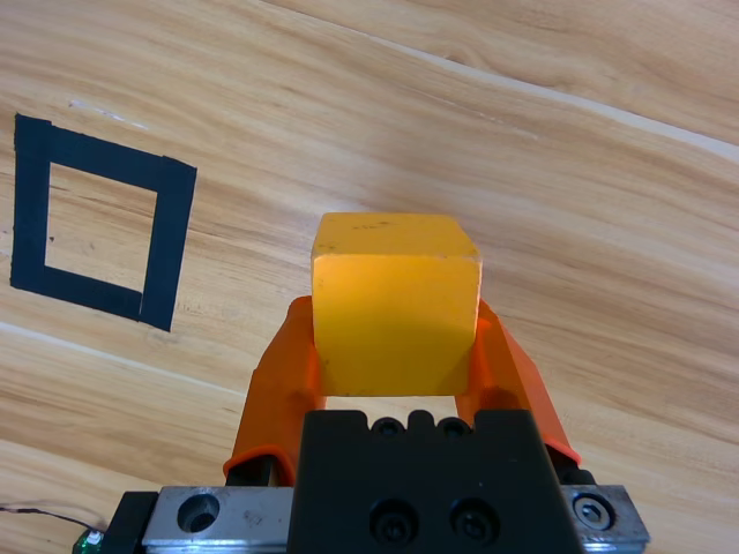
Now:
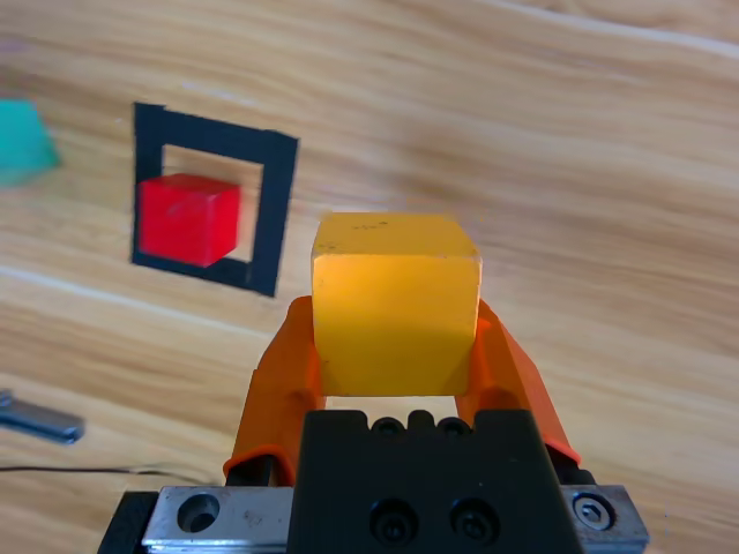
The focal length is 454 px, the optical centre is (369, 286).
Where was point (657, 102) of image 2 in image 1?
[555, 159]
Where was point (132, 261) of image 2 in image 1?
[10, 284]
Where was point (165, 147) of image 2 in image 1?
[50, 165]
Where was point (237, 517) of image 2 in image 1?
on the gripper
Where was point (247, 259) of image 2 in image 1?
[139, 289]
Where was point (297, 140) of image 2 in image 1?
[195, 169]
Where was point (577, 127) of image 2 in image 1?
[479, 178]
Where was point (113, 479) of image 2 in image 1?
out of view
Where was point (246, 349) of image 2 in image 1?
[137, 383]
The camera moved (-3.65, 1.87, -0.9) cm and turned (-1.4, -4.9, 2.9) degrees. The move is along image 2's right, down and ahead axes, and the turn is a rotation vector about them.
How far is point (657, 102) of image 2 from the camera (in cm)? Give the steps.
Match in image 1: (555, 159)
Lens distortion: small
With the camera's turn undone = (555, 159) rotated by (1.4, 4.9, -2.9) degrees = (596, 131)
Disparity in x = 596 - 657 = -61 px
Pixels from centre = 596 - 369 = 227 px
Depth = (focal length × move right - pixels from centre × move ahead) / disparity = (454 × (-3.65) - 227 × (-0.9)) / (-61) = (-1657.1 - (-204.3)) / (-61) = -1452.8 / (-61) = 23.8 cm
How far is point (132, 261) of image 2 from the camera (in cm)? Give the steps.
Match in image 1: (10, 284)
Lens distortion: small
With the camera's turn undone = (10, 284) rotated by (1.4, 4.9, -2.9) degrees = (69, 289)
Disparity in x = 69 - 132 = -63 px
Pixels from centre = 69 - 369 = -300 px
Depth = (focal length × move right - pixels from centre × move ahead) / disparity = (454 × (-3.65) - (-300) × (-0.9)) / (-63) = (-1657.1 - 270) / (-63) = -1927.1 / (-63) = 30.6 cm
